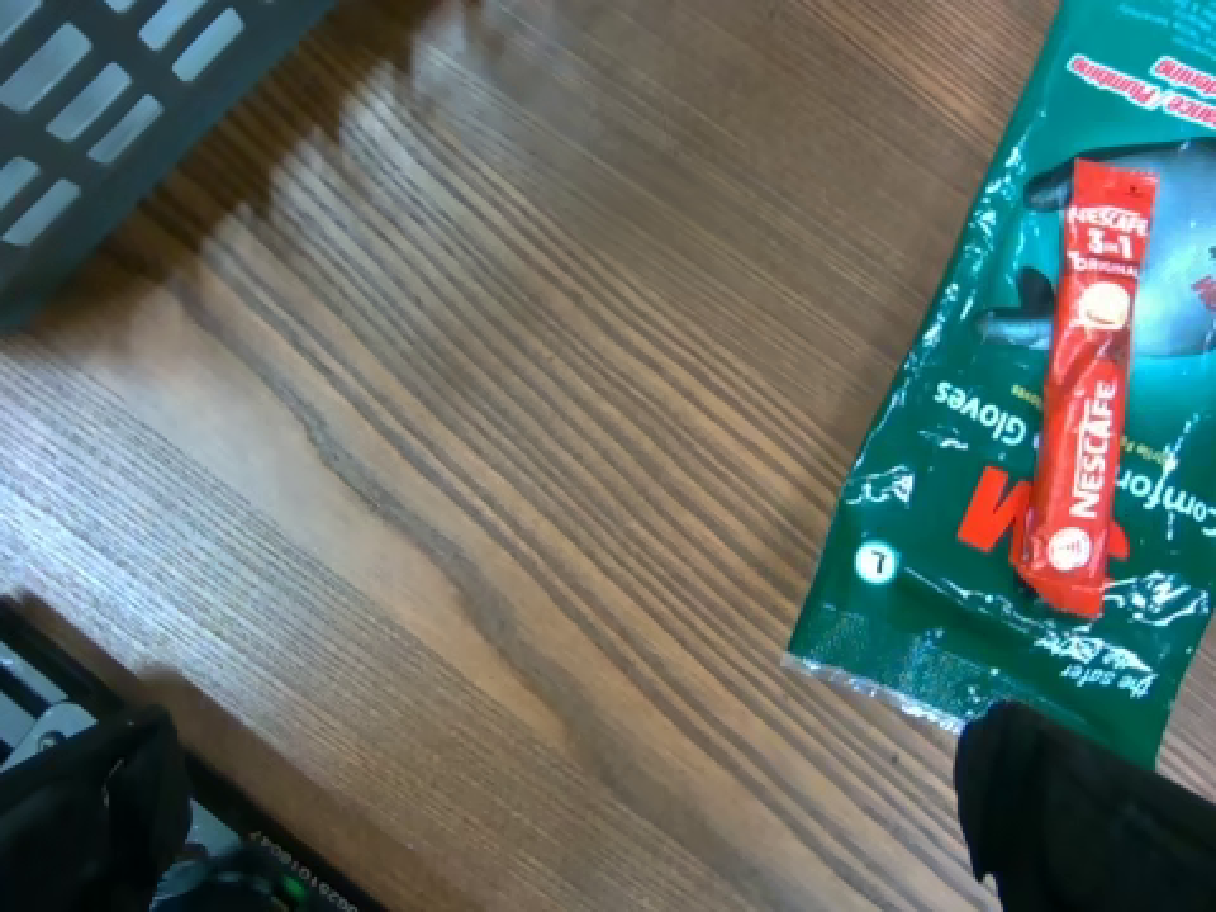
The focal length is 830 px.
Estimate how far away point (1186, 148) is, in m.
0.291
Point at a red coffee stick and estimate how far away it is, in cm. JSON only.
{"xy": [1115, 193], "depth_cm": 28.9}
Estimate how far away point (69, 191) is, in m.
0.251
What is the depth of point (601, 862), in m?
0.295
